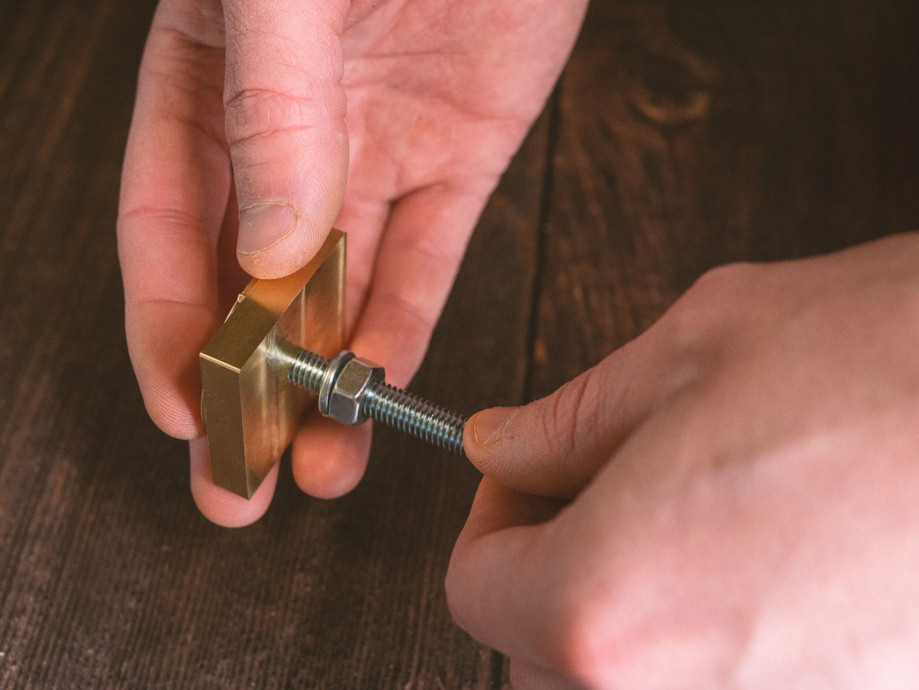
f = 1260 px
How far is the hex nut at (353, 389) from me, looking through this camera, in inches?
9.9 inches
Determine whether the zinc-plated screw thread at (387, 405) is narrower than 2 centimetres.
Yes
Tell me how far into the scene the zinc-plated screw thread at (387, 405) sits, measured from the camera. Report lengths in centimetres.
25.2 centimetres
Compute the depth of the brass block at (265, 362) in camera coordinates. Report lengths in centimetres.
23.7 centimetres
